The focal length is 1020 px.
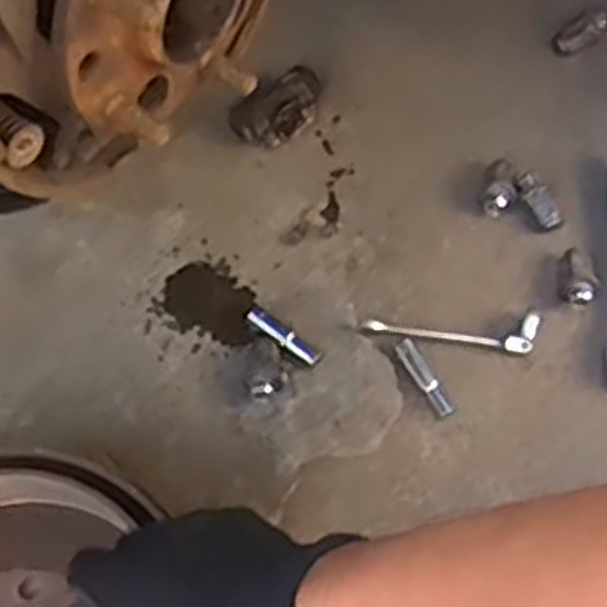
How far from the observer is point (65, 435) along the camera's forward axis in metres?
0.749

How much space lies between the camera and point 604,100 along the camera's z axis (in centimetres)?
85.4

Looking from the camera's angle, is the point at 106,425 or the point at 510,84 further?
the point at 510,84

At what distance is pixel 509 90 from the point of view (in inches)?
34.15

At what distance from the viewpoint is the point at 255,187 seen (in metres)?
0.843

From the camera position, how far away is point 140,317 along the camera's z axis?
78.2 centimetres

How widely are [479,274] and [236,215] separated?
0.661 ft

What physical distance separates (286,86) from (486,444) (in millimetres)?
340

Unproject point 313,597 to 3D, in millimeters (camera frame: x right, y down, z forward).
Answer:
(4, 118, 407)

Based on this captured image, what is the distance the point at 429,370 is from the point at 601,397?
127 millimetres

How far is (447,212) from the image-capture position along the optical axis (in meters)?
0.816

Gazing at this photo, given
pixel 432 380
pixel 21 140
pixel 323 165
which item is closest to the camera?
pixel 21 140

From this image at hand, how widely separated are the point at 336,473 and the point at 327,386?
64 millimetres

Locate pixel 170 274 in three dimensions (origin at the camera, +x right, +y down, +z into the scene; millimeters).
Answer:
(-104, -22, 798)

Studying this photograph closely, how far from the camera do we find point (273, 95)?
84.2 cm

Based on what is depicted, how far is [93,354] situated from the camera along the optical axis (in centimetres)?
77.1

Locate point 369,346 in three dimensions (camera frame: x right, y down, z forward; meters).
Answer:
(0.049, 0.032, 0.753)

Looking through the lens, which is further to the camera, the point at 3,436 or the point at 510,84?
the point at 510,84

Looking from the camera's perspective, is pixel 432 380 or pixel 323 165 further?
pixel 323 165

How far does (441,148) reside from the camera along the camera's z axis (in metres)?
0.851

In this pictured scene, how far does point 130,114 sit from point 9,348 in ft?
1.222

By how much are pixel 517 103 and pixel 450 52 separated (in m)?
0.081

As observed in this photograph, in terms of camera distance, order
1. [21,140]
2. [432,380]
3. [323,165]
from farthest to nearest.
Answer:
1. [323,165]
2. [432,380]
3. [21,140]
